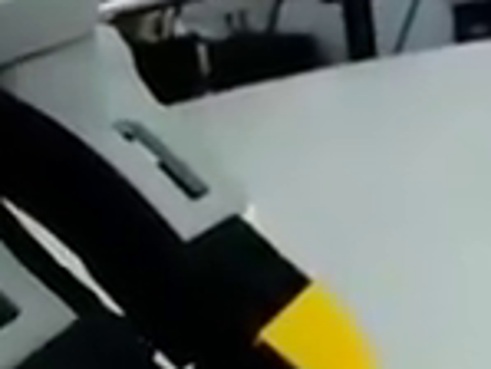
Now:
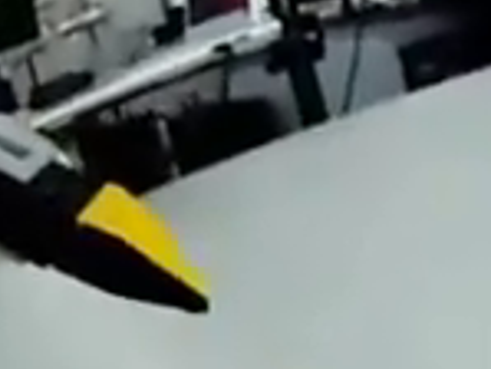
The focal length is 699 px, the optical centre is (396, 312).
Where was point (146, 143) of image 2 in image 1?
[188, 65]
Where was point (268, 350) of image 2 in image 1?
hidden
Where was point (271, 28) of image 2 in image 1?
out of view
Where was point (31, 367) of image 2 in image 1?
hidden
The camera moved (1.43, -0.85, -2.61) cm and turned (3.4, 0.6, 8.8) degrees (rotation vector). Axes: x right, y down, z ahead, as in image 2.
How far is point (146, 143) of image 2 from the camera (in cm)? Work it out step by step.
Same point in image 1: (188, 65)
Lens distortion: too large to triangulate
Depth by eye: about 269.9 cm
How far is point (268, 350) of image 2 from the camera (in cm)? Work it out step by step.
Same point in image 1: hidden, so can't triangulate
Depth by eye: about 29.7 cm
